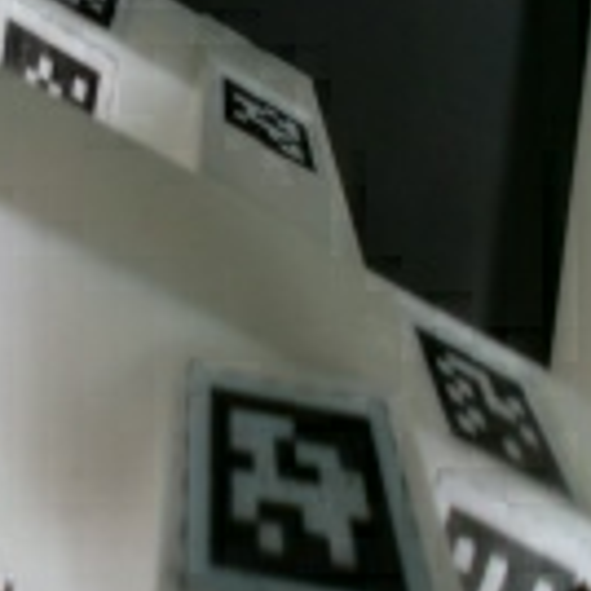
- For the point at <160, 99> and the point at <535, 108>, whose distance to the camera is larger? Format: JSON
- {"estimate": "point at <535, 108>"}
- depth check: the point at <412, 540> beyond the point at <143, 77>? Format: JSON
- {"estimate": false}
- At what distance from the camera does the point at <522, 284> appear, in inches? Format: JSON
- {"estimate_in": 8.0}
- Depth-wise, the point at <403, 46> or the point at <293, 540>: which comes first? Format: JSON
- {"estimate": "point at <293, 540>"}
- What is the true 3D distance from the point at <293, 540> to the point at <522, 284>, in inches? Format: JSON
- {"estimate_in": 5.8}
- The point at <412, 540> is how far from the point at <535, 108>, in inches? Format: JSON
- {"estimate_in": 5.2}
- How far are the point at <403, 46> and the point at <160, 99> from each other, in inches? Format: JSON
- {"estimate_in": 2.7}
